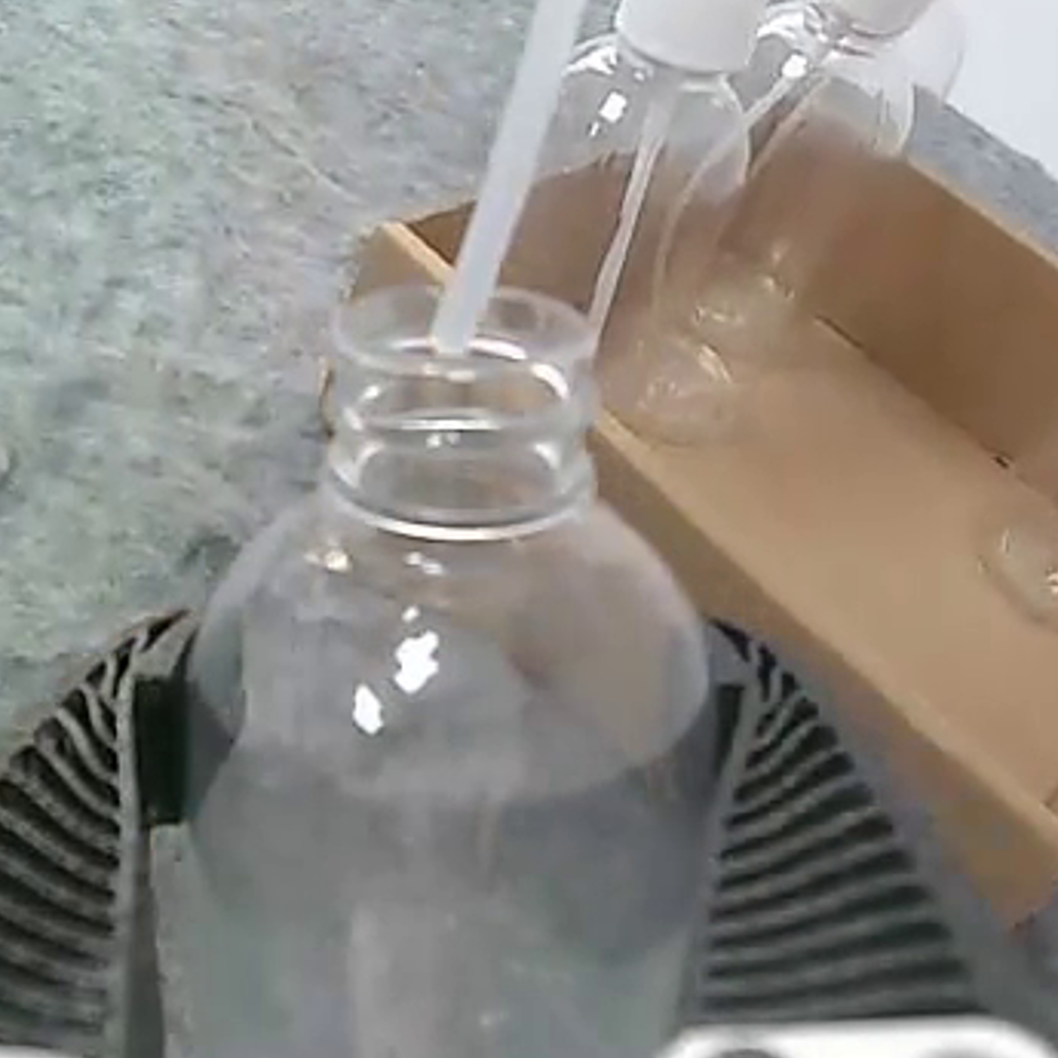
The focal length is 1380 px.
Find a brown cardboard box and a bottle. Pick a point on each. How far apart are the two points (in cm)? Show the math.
Brown cardboard box: at (823, 529), depth: about 31.2 cm
Bottle: at (455, 728), depth: about 10.5 cm
Offset across the image: about 8.0 cm
Depth offset = 31.2 - 10.5 = 20.7 cm
Total distance = sqrt(offset across the image^2 + depth offset^2) = sqrt(8.0^2 + 20.7^2) = 22.2 cm
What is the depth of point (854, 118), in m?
0.278
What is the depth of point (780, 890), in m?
0.093
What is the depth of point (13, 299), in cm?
29.3
